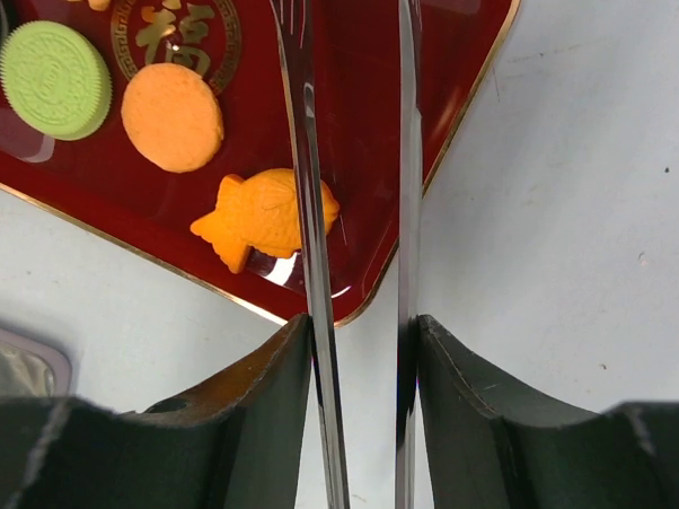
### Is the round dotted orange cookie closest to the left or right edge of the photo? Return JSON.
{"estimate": "left"}

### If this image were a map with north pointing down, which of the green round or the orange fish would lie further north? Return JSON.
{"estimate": "the orange fish"}

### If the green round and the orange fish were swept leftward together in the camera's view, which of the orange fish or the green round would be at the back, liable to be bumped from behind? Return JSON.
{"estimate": "the orange fish"}

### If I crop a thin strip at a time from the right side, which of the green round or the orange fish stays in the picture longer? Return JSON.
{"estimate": "the green round"}

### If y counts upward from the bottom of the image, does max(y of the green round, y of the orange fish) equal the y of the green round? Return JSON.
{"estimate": "yes"}

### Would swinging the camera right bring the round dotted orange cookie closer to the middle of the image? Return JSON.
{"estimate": "no"}

